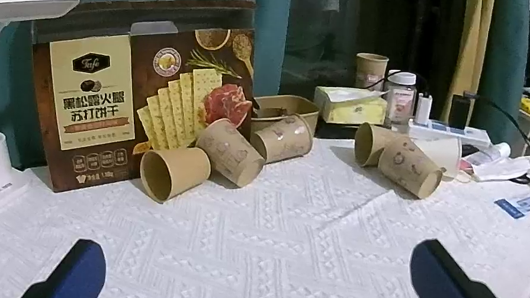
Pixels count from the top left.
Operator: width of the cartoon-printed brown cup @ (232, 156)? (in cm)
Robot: 6.4 centimetres.
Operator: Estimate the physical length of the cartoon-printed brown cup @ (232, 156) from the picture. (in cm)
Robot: 10.1 centimetres.
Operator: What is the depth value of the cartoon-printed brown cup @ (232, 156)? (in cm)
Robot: 51.0 centimetres.
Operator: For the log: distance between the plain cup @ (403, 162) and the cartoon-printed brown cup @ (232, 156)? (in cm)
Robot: 25.4 centimetres.
